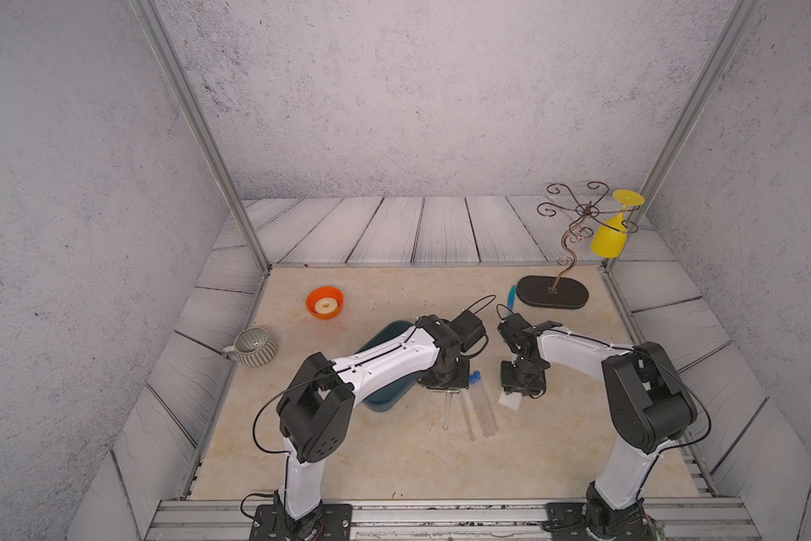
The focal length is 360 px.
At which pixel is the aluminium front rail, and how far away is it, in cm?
(448, 527), 75.3 cm
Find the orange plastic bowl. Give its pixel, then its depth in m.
(324, 303), 1.086 m
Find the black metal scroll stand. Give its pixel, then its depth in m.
(543, 292), 1.139 m
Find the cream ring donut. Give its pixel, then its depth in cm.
(327, 304), 108.3 cm
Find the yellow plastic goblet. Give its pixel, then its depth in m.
(602, 240), 0.960 m
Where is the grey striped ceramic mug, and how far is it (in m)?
(253, 347), 1.021 m
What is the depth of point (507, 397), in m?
0.922
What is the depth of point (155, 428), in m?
0.753
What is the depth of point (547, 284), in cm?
115.1
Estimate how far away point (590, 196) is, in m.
1.082
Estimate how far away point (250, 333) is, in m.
0.995
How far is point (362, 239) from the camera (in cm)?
119.5
